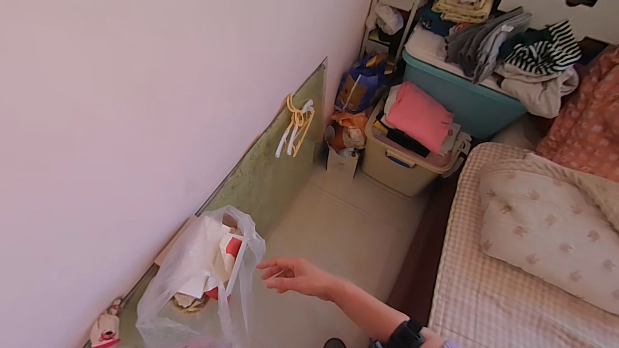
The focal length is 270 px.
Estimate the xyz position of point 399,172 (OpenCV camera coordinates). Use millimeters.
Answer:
(505, -9, 1521)

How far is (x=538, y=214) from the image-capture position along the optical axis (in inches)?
32.11

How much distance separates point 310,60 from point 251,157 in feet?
2.214

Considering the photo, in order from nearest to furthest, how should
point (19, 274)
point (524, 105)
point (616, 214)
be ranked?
point (19, 274) < point (616, 214) < point (524, 105)

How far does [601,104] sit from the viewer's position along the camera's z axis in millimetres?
780

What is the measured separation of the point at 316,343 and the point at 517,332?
0.834 meters

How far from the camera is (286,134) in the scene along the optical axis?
0.897m

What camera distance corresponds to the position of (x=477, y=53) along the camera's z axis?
916mm

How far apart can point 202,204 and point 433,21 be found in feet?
3.588

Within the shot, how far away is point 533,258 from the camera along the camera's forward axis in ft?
2.730

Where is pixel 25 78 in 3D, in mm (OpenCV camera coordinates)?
(-483, -162, 468)

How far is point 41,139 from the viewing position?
0.518m

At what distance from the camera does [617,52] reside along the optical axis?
0.788m

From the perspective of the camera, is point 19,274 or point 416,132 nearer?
point 19,274

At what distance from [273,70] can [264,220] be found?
2.288 ft

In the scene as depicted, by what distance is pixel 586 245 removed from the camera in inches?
30.46

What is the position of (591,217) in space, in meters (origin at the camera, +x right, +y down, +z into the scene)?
(0.830, 0.128, 0.792)

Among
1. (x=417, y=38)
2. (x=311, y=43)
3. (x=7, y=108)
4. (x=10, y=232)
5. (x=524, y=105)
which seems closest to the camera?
(x=7, y=108)

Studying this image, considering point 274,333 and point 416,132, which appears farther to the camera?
point 274,333

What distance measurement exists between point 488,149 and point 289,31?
972mm

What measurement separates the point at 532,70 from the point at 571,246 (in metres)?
0.554

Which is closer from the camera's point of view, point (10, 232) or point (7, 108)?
point (7, 108)

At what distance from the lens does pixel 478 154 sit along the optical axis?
1094 mm
